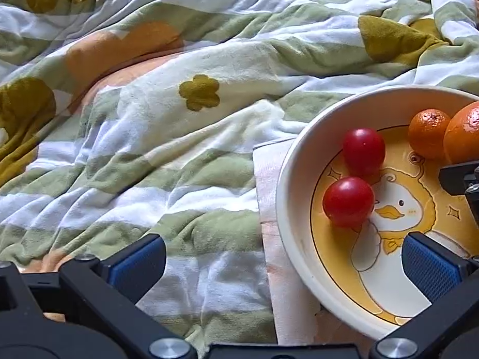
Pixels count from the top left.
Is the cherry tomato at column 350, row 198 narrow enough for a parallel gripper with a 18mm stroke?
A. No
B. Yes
A.
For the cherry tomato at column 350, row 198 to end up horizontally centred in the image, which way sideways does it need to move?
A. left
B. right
A.
